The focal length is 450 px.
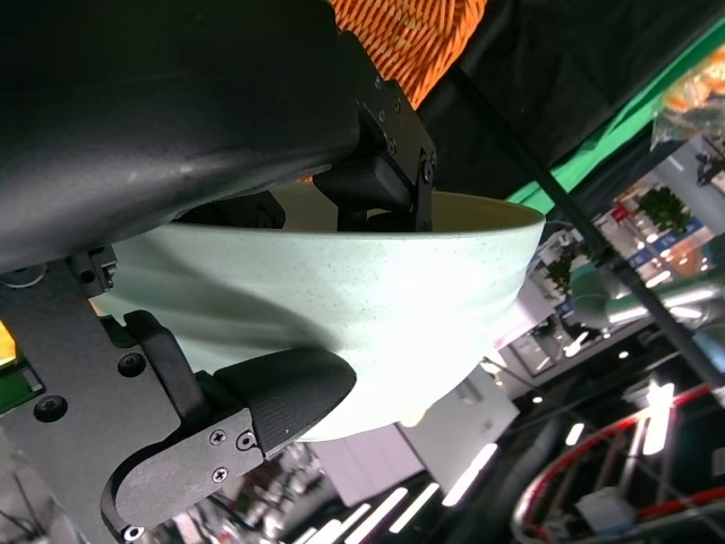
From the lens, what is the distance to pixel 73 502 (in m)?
0.062

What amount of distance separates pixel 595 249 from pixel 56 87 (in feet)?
2.401

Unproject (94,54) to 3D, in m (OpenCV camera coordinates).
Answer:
(-0.029, -0.023, 0.046)

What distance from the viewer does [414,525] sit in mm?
4582

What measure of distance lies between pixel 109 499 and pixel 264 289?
0.143 feet

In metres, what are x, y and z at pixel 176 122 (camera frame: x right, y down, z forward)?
(-0.022, -0.017, 0.050)

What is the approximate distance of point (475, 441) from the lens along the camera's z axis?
53.22 inches

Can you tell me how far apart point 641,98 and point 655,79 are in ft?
0.117

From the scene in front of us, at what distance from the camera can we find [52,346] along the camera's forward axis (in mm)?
60

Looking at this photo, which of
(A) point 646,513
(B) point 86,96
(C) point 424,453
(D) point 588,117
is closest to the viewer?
(B) point 86,96

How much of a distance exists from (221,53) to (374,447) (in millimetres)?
4405

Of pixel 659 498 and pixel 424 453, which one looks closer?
pixel 424 453

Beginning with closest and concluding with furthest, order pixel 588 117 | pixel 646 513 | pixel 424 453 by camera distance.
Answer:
pixel 588 117 < pixel 424 453 < pixel 646 513

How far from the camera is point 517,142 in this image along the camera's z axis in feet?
2.399

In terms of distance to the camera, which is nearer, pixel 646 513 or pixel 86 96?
pixel 86 96

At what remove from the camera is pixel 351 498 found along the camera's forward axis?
13.872 ft

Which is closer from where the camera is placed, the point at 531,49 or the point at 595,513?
the point at 531,49

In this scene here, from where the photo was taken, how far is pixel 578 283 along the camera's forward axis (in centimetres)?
140.6

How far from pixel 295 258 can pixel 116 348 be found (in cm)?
3.5

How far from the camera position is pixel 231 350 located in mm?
101

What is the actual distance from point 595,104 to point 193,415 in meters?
0.744

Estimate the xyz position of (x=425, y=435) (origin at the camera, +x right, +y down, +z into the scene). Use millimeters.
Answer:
(157, 465, 1269)

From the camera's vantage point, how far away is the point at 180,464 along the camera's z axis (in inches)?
2.82
